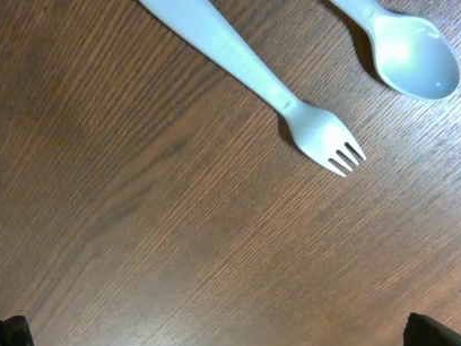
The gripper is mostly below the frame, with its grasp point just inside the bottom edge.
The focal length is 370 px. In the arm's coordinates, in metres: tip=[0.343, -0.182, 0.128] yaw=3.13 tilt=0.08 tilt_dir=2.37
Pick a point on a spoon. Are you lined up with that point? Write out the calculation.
Spoon: pixel (414, 55)
Spot straight below the gripper: (197, 153)
Gap right in the picture ≈ 0.110 m
Gap up in the picture ≈ 0.055 m
Picture right, in the arm's axes = (cos(yaw), sin(yaw)) = (cos(3.13), sin(3.13)) = (-1.000, 0.012)
Picture up, in the arm's axes = (-sin(yaw), cos(yaw)) = (-0.012, -1.000)
Move = gap right × picture right + gap up × picture up = 0.110 × (-1.000, 0.012) + 0.055 × (-0.012, -1.000) = (-0.111, -0.054) m
Goal = tip + move = (0.343, -0.182) + (-0.111, -0.054) = (0.232, -0.236) m
Length of the move = √((-0.111)² + (-0.054)²) = 0.123 m
Lined up (within 0.02 m)? 0.123 ≥ 0.02, so no
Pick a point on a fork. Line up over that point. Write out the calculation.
Fork: pixel (323, 139)
Spot straight below the gripper: (197, 153)
Gap right in the picture ≈ 0.070 m
Gap up in the picture ≈ 0.012 m
Picture right, in the arm's axes = (cos(yaw), sin(yaw)) = (cos(3.13), sin(3.13)) = (-1.000, 0.012)
Picture up, in the arm's axes = (-sin(yaw), cos(yaw)) = (-0.012, -1.000)
Move = gap right × picture right + gap up × picture up = 0.070 × (-1.000, 0.012) + 0.012 × (-0.012, -1.000) = (-0.070, -0.011) m
Goal = tip + move = (0.343, -0.182) + (-0.070, -0.011) = (0.273, -0.193) m
Length of the move = √((-0.070)² + (-0.011)²) = 0.071 m
Lined up already (within 0.02 m)? 0.071 ≥ 0.02, so no
